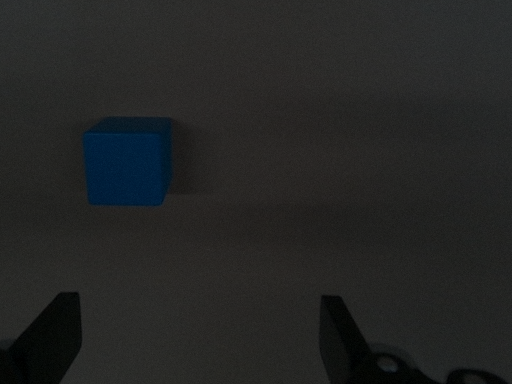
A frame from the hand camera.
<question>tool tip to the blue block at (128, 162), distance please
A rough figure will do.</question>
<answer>~12 cm.</answer>
